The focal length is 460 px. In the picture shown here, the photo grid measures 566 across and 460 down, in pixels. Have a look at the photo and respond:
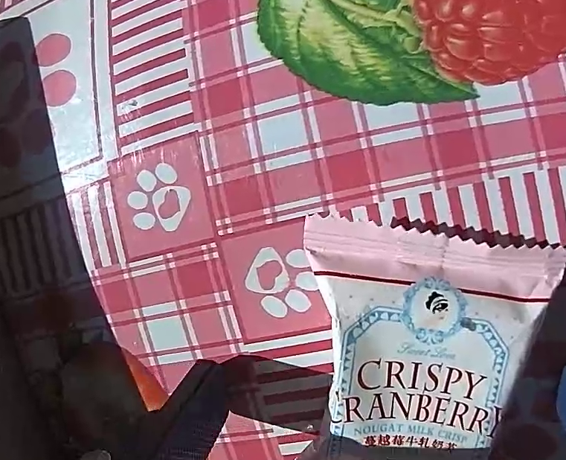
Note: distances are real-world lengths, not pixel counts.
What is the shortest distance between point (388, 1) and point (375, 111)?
2.8 cm

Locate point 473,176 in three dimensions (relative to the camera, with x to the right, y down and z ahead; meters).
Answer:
(0.041, -0.012, 0.094)

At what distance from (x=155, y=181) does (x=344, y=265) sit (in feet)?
0.170

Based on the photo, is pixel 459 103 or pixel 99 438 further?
pixel 99 438

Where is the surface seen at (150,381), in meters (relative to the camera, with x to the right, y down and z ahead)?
(-0.038, 0.040, 0.117)

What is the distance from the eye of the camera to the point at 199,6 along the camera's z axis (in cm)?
10.8

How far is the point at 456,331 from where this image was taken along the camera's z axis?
9.3 centimetres

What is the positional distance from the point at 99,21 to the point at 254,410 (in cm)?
11.4

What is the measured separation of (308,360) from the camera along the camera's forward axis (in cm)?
10.6

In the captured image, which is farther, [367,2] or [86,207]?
[86,207]

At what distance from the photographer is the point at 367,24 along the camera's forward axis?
98 mm

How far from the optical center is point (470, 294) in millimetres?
93

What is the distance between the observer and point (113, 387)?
12.0 cm

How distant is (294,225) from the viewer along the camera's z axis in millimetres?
104

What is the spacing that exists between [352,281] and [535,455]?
66mm

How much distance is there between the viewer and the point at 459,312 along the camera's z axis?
9.4cm

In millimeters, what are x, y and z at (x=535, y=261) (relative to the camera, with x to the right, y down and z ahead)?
(55, 7, 90)

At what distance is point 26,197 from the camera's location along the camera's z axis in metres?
0.124

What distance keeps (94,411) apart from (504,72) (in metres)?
0.144

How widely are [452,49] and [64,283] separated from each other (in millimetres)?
120

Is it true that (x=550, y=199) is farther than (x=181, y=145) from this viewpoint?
No
